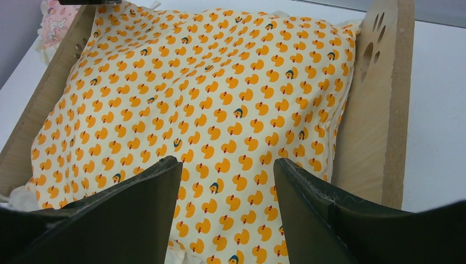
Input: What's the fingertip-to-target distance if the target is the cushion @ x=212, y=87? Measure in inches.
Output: 6.1 inches
